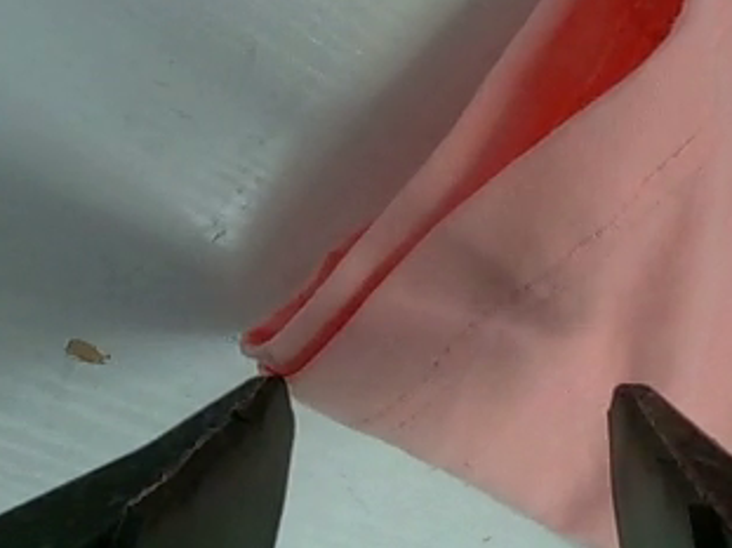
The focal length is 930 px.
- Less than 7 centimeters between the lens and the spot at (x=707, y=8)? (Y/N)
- N
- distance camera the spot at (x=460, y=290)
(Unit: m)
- 0.169 meters
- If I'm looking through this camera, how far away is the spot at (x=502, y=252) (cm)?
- 16.6 centimeters
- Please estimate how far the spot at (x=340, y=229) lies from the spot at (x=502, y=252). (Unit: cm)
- 3.0 centimeters
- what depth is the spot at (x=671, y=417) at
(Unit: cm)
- 11.9 centimeters
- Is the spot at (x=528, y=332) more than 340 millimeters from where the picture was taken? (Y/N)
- N
